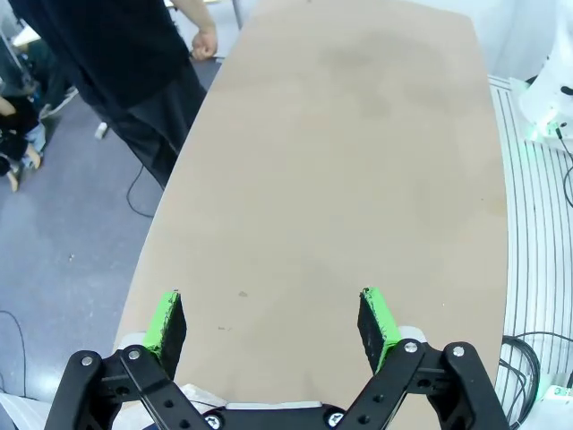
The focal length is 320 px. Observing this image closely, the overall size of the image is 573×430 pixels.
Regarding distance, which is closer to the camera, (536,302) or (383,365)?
(383,365)

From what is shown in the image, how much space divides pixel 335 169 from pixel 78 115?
2236mm

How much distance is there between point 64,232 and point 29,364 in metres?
0.814

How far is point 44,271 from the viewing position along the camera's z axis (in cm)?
148.9

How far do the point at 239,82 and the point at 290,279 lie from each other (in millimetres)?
413

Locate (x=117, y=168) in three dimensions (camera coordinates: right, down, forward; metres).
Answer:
(-0.979, -0.294, 1.698)

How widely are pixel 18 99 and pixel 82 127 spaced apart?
0.566 m

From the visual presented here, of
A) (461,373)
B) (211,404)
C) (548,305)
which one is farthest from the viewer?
(548,305)

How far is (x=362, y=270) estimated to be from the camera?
18.14 inches

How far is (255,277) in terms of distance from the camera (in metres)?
0.473

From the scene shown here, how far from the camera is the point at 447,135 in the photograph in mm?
531

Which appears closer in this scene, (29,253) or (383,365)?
(383,365)

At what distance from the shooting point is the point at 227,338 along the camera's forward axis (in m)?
0.443

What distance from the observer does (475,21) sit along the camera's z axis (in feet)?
3.465

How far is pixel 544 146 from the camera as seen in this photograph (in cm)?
65.0

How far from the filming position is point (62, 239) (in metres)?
1.557

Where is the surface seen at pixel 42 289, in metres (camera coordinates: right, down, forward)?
(-1.387, 0.400, 1.448)

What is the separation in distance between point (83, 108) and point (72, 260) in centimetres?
116.9

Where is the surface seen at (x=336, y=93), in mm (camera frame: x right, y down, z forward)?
(96, -242, 588)

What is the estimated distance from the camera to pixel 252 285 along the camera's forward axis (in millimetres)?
469

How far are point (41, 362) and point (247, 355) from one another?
1.652m

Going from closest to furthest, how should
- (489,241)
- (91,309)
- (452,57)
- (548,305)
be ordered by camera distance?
1. (489,241)
2. (548,305)
3. (452,57)
4. (91,309)

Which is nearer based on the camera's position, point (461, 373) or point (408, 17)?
point (461, 373)
